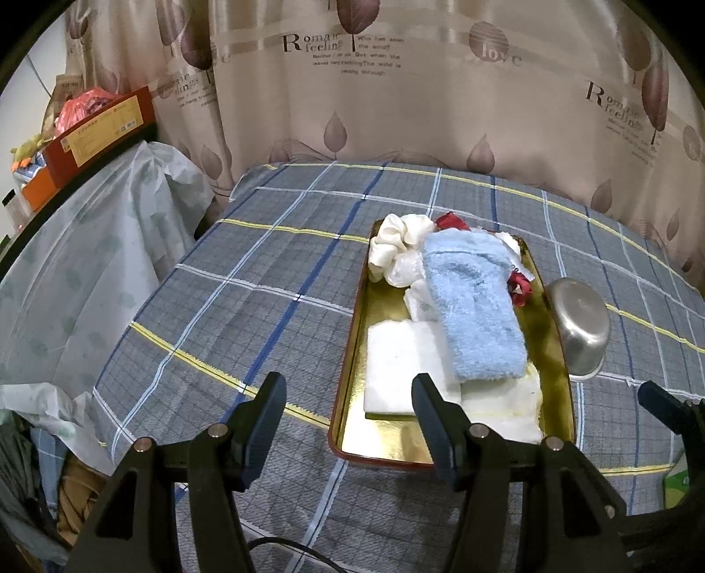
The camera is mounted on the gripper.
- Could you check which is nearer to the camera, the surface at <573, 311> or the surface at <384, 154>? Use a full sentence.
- Between the surface at <573, 311> and the surface at <384, 154>, the one more in the foreground is the surface at <573, 311>.
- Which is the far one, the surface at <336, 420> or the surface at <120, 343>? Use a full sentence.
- Comparing how far the surface at <336, 420> and the surface at <120, 343> are from the camera, the farther is the surface at <120, 343>.
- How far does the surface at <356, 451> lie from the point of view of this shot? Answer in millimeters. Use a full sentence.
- From where the picture was taken, the surface at <356, 451> is about 182 mm away.
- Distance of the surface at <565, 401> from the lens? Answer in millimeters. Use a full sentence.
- From where the picture was taken, the surface at <565, 401> is about 145 mm away.
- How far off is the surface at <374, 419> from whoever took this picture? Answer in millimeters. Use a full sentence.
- The depth at the surface at <374, 419> is 198 mm.
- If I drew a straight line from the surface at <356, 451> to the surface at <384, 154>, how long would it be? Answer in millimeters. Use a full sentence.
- Measured point to point, the surface at <356, 451> and the surface at <384, 154> are 504 mm apart.
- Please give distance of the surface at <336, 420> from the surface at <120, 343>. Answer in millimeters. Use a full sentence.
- The estimated distance from the surface at <120, 343> to the surface at <336, 420> is 306 mm.
